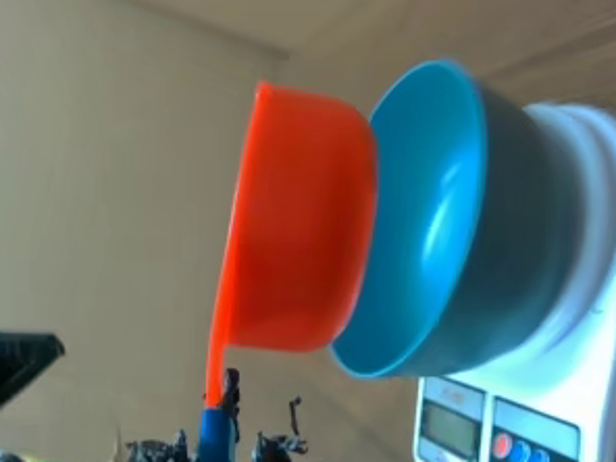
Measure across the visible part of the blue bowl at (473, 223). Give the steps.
True size ≈ 12.8 cm
Opposite edges: (440, 372), (487, 91)
Size in pixels = √((487 − 440)² + (372 − 91)²) = 285 px
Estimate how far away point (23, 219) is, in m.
1.079
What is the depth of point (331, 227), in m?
0.127
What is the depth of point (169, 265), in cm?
113.6
